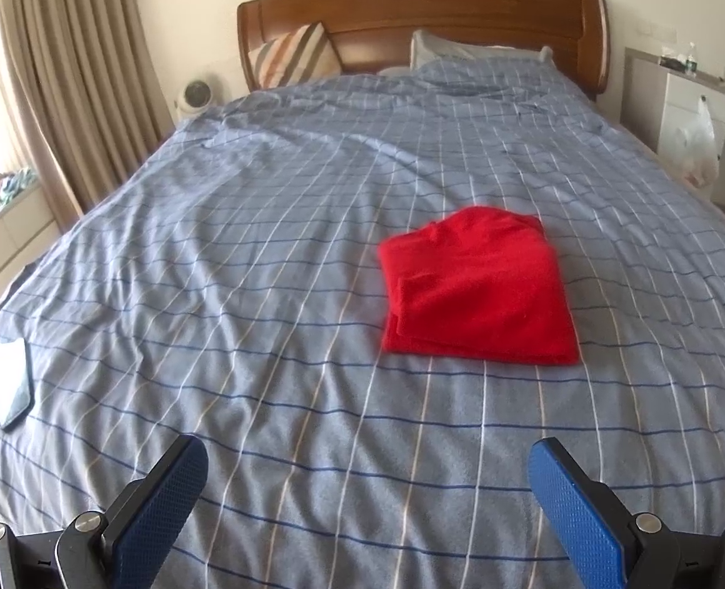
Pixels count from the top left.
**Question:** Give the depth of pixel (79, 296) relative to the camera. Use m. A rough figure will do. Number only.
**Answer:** 0.51

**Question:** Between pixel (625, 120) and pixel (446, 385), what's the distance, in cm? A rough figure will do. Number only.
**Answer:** 209

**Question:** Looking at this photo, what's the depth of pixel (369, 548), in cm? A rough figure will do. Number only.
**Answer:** 23

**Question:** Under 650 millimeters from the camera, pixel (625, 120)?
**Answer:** No

